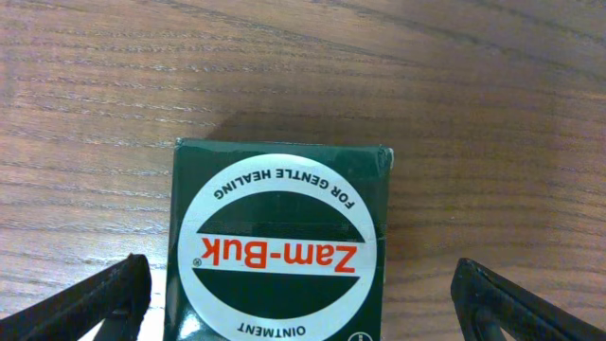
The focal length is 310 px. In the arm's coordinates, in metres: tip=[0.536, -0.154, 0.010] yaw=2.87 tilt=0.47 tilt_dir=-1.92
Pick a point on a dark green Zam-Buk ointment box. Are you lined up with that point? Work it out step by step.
Dark green Zam-Buk ointment box: at (279, 223)
Spot straight below the gripper: (299, 282)
Offset right in the picture ≈ -0.007 m
Offset up in the picture ≈ 0.020 m
Picture right, in the arm's axes = (cos(yaw), sin(yaw)) = (cos(2.87), sin(2.87)) = (-0.963, 0.268)
Picture up, in the arm's axes = (-sin(yaw), cos(yaw)) = (-0.268, -0.963)
Move = offset right · picture right + offset up · picture up = -0.007 · (-0.963, 0.268) + 0.020 · (-0.268, -0.963) = (0.001, -0.021) m
Goal = tip + move = (0.536, -0.154) + (0.001, -0.021) = (0.537, -0.175) m
Distance to move = √(0.001² + (-0.021)²) = 0.021 m
Lined up (within 0.02 m)? 0.021 ≥ 0.02, so no
